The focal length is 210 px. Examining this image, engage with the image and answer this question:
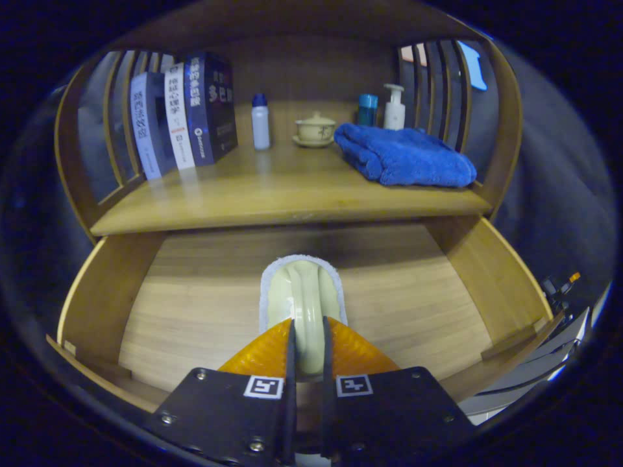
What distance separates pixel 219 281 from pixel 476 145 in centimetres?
44.7

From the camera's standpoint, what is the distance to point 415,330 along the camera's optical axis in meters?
0.210

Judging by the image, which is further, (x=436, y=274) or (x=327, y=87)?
(x=327, y=87)

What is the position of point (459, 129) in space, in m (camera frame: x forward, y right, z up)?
(0.238, 0.236, 0.196)

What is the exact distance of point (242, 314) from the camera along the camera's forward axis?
0.755ft

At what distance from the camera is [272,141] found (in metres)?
0.450

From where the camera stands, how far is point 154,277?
0.856ft

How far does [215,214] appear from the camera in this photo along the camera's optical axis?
0.596ft

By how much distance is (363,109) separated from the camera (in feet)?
1.160

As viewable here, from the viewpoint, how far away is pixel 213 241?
332 millimetres

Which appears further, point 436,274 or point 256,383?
point 436,274

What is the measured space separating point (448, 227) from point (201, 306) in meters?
0.397

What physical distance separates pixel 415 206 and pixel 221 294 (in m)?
0.263

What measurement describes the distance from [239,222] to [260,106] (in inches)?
11.58

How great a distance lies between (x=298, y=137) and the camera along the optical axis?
38.1cm

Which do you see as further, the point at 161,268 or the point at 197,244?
the point at 197,244

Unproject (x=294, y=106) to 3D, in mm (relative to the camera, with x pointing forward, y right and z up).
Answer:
(399, -37, 333)

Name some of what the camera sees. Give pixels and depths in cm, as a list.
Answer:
- pump bottle (393,107): 34.6 cm
- lidded cup (315,130): 34.3 cm
- drawer (411,298): 24.9 cm
- small white bottle (259,121): 33.2 cm
- teal container (367,108): 34.7 cm
- folded blue towel (404,155): 21.0 cm
